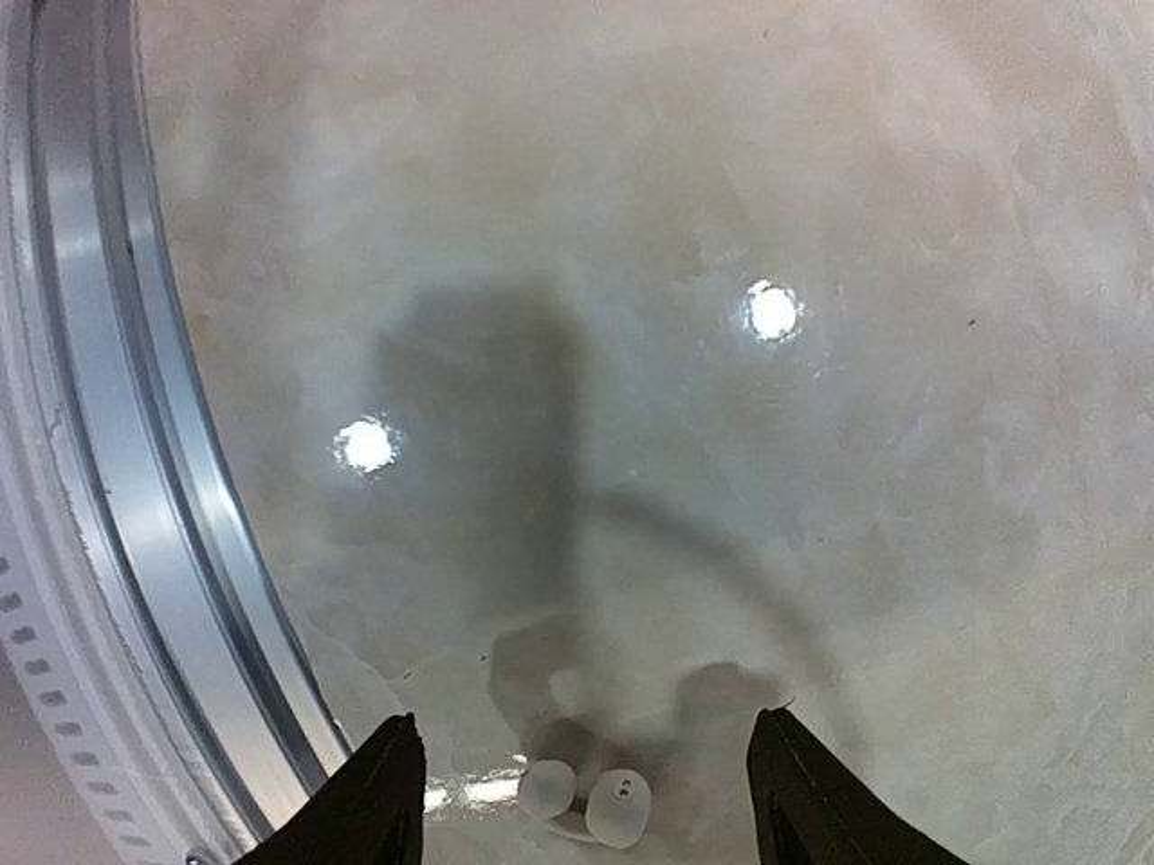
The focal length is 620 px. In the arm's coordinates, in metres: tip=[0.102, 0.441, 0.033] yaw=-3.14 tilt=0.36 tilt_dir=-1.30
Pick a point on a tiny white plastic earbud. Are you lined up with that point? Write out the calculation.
Tiny white plastic earbud: pixel (619, 806)
Spot straight below the gripper: (596, 689)
Gap right in the image ≈ 0.004 m
Gap up in the image ≈ -0.030 m
Image right, in the arm's axes = (cos(yaw), sin(yaw)) = (cos(-3.14), sin(-3.14)) = (-1.000, -0.002)
Image up, in the arm's axes = (-sin(yaw), cos(yaw)) = (0.002, -1.000)
Move = gap right × image right + gap up × image up = 0.004 × (-1.000, -0.002) + (-0.030) × (0.002, -1.000) = (-0.004, 0.030) m
New position = tip + move = (0.102, 0.441) + (-0.004, 0.030) = (0.098, 0.471) m
Length of the move = √((-0.004)² + 0.030²) = 0.030 m
Lined up (within 0.02 m)? 0.030 ≥ 0.02, so no
